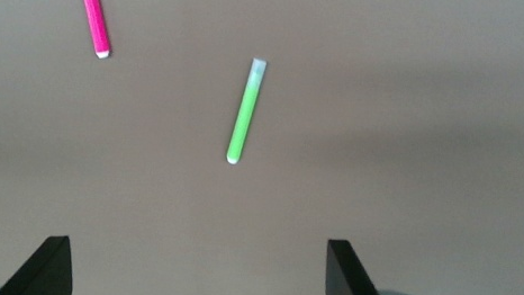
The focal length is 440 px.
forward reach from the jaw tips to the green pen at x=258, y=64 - 0.360 meters.
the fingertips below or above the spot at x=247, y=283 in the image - Above.
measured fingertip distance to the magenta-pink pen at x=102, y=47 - 0.394 meters.
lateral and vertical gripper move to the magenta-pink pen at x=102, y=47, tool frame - Left: 0.138 meters; up: 0.070 meters.
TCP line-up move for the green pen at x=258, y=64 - Right: 0.045 meters; up: 0.050 meters.
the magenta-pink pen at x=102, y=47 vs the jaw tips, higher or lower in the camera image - Higher.
